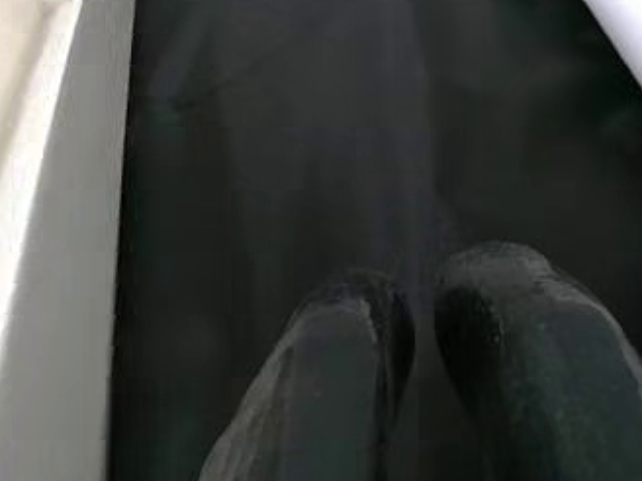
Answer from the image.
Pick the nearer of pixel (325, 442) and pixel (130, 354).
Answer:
Pixel (325, 442)
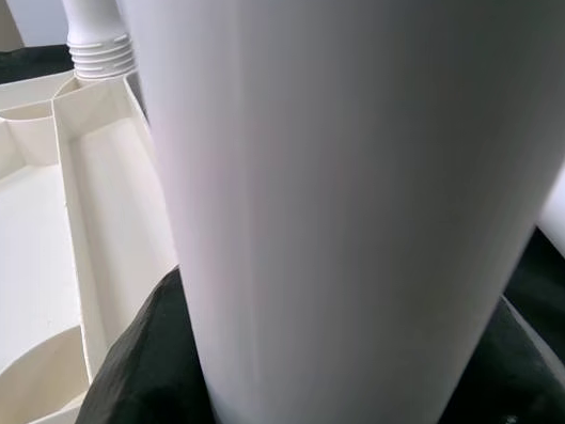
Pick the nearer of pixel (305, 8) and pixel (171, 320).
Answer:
Pixel (305, 8)
